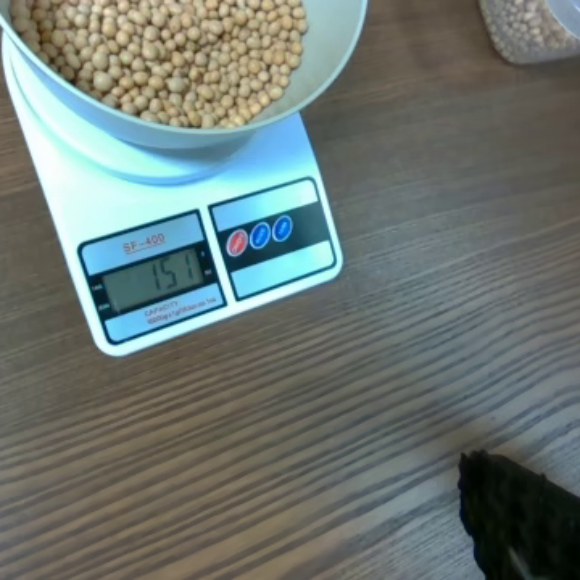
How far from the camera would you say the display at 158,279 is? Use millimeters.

280

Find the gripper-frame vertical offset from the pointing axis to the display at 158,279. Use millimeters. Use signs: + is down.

45

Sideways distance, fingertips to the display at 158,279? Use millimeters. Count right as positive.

-39

